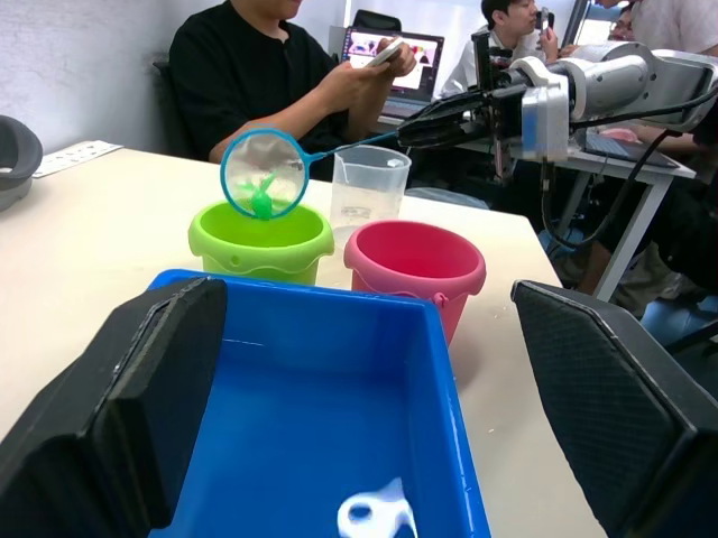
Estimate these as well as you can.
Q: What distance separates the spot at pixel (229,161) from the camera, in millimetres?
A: 370 millimetres
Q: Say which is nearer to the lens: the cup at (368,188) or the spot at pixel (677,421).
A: The spot at pixel (677,421)
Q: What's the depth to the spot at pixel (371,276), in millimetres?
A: 340 millimetres
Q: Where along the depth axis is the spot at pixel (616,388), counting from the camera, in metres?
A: 0.066 metres
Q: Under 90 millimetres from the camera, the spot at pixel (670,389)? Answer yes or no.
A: Yes
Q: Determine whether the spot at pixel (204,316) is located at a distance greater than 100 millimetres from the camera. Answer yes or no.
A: No
